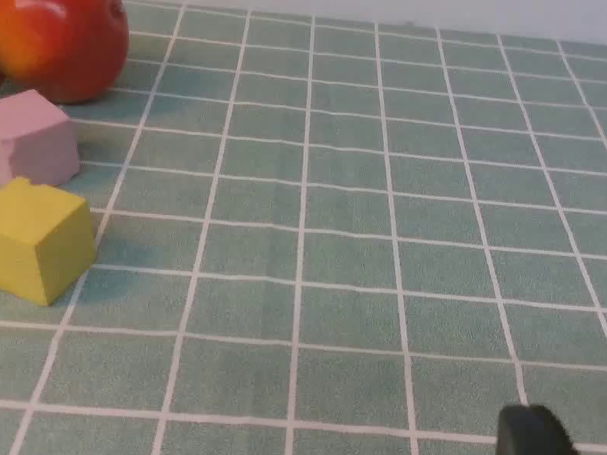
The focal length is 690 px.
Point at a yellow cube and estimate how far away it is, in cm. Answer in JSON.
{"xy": [29, 227], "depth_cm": 28.0}
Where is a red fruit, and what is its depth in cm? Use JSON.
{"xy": [56, 41], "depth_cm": 36.8}
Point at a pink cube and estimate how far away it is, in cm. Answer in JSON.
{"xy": [22, 127], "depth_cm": 33.2}
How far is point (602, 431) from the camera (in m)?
0.28
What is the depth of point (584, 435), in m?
0.28
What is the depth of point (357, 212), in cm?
36.8
